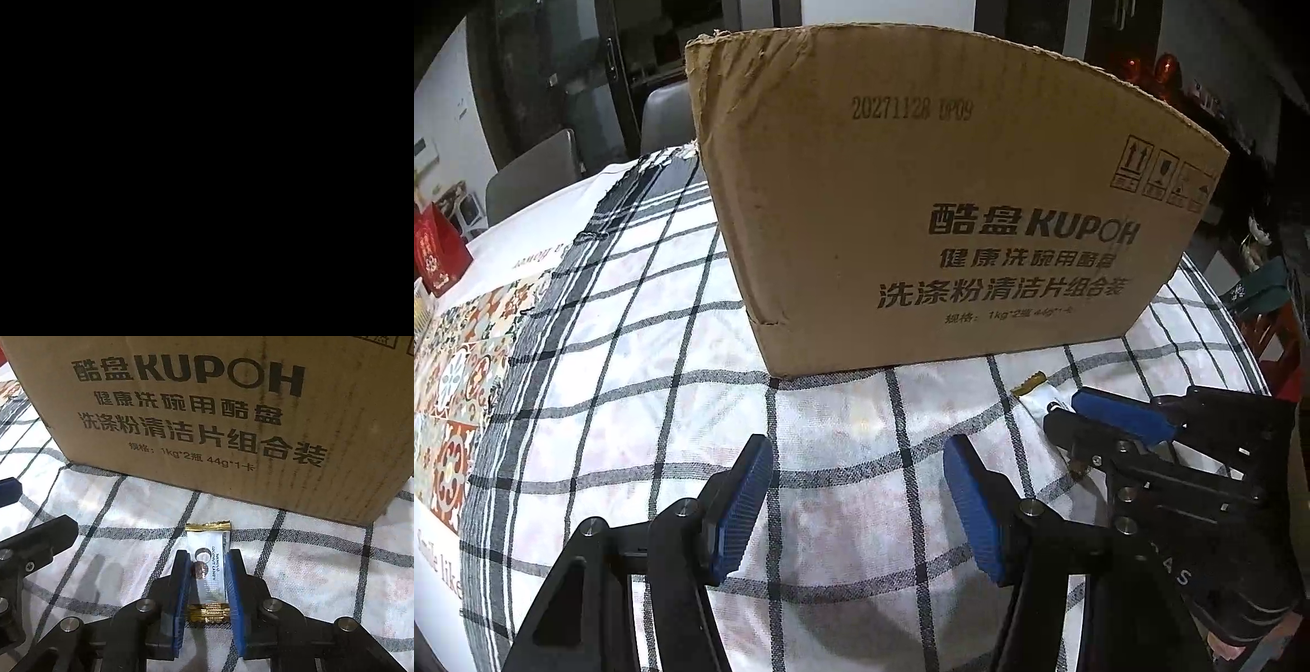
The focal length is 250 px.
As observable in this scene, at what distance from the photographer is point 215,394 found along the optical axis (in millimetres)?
90

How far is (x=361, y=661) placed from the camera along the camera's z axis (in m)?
0.051

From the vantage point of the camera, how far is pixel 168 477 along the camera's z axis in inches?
6.19

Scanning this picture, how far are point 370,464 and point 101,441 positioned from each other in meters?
0.149

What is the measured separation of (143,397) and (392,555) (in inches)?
6.53

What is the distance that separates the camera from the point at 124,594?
0.431 feet

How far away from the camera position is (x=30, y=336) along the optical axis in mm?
81

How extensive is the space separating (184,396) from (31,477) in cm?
18.4

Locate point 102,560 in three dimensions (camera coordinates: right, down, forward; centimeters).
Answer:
(-6.4, 3.5, 14.4)

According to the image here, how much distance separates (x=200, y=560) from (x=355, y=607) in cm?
9.0

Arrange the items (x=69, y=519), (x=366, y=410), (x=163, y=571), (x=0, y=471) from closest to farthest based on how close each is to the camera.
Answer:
(x=366, y=410) → (x=69, y=519) → (x=163, y=571) → (x=0, y=471)

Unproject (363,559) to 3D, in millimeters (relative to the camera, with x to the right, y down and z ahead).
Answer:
(92, 34, 126)

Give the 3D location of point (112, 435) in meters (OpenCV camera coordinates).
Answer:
(-0.056, -0.040, 0.136)

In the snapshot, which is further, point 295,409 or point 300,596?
point 300,596

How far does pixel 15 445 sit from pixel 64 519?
202 millimetres

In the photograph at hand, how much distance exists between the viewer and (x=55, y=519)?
0.110 metres

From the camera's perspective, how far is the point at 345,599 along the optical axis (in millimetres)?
116

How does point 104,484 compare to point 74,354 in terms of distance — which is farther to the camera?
point 104,484

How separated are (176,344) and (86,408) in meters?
0.072

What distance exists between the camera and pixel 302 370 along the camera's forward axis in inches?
2.72

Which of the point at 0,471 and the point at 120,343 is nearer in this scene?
the point at 120,343

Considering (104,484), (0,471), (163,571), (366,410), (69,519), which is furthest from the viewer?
(0,471)

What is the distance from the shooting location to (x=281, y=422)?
0.298ft
